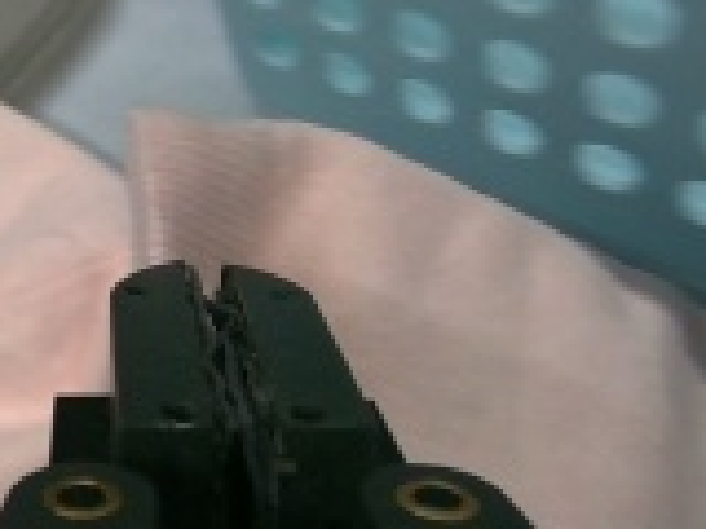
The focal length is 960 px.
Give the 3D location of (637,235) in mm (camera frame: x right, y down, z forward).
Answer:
(42, -4, 162)

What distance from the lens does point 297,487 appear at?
77 mm

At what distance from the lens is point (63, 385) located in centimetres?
16.0

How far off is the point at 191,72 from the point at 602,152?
9.1 centimetres

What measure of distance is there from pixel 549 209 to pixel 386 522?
0.106m

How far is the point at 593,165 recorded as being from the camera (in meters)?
0.154

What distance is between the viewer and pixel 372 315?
0.458 feet

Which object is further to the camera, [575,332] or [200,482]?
[575,332]

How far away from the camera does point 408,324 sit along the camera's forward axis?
0.140m

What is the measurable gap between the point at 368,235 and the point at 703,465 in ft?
0.167

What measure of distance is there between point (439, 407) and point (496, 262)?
0.023 meters

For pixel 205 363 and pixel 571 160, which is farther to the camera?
pixel 571 160

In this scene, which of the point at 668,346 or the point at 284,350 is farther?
the point at 668,346

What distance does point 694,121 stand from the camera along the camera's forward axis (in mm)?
136

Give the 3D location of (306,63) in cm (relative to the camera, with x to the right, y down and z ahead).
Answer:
(-0.9, -3.5, 17.3)

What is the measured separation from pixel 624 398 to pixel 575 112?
0.134 feet

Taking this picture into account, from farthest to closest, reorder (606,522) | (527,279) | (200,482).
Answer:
1. (527,279)
2. (606,522)
3. (200,482)

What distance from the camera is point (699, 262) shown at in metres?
0.160

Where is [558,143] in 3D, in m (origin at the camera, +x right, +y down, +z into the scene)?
(0.029, -0.018, 0.154)

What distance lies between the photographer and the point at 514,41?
14.1cm

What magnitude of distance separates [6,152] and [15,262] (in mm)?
28

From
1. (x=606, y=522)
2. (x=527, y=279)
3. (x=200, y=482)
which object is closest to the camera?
(x=200, y=482)

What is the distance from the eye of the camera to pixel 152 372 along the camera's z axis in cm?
8.3
